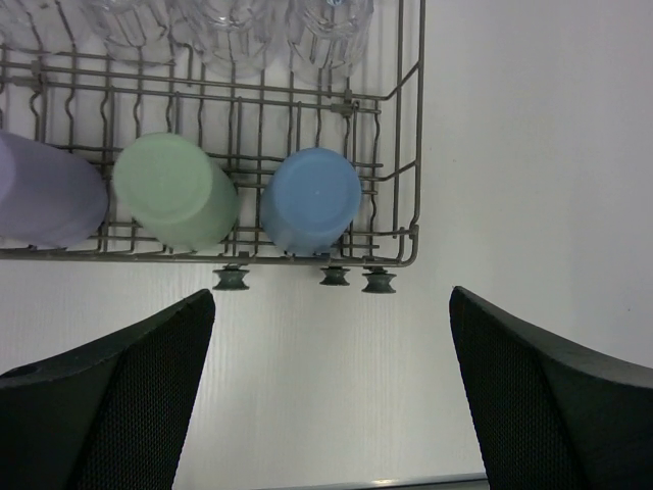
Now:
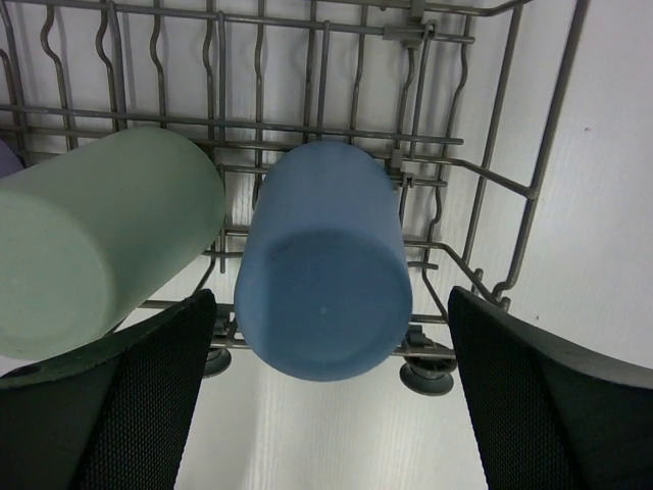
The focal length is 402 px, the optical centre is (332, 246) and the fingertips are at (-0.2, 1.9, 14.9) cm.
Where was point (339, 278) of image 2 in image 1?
[324, 175]
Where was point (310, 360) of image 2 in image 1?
[313, 220]
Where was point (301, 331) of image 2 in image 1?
[307, 203]
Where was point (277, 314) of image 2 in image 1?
[294, 194]
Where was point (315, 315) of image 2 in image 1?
[313, 195]
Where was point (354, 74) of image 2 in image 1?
[316, 130]
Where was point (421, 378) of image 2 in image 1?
[375, 281]
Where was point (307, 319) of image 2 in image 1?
[310, 196]
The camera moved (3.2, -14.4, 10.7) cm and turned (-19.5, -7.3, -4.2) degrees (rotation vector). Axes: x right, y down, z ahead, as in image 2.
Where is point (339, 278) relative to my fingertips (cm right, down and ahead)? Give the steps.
Same point in image 1: (324, 175)
Lens distortion: small
Corrected for the turn = (324, 175) rotated by (19.5, 7.3, 4.2) degrees = (390, 19)
Shift in y = 19 - 278 = -259 px
Pixels from centre = 19 - 246 = -227 px
Depth = (focal length × move down - pixels from centre × move ahead) / shift = (402 × (-14.4) - (-227) × 10.7) / (-259) = (-5788.8 - (-2428.9)) / (-259) = -3359.9 / (-259) = 13.0 cm
Right of the camera = (x - centre x) × depth / focal length = (339 - 332) × 13.0 / 402 = 0.2 cm
Down from the camera = (y - centre y) × depth / focal length = (278 - 246) × 13.0 / 402 = 1.0 cm
Offset = (right, down, depth) - fingertips = (0.2, 1.0, 13.0) - (-0.2, 1.9, 14.9) = (0.4, -0.9, -1.9) cm
If I closed now, would that point be between the fingertips? no
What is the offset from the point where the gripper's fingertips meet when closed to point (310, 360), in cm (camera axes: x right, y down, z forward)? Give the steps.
Same point in image 1: (313, 220)
Lens distortion: small
Corrected for the turn = (313, 220) rotated by (19.5, 7.3, 4.2) degrees = (373, 74)
Shift in y = 74 - 360 = -286 px
Pixels from centre = 74 - 246 = -172 px
Depth = (focal length × move down - pixels from centre × move ahead) / shift = (402 × (-14.4) - (-172) × 10.7) / (-286) = (-5788.8 - (-1840.4)) / (-286) = -3948.4 / (-286) = 13.8 cm
Right of the camera = (x - centre x) × depth / focal length = (310 - 332) × 13.8 / 402 = -0.8 cm
Down from the camera = (y - centre y) × depth / focal length = (360 - 246) × 13.8 / 402 = 3.9 cm
Offset = (right, down, depth) - fingertips = (-0.8, 3.9, 13.8) - (-0.2, 1.9, 14.9) = (-0.6, 2.0, -1.1) cm
If I closed now, would that point be between the fingertips? yes
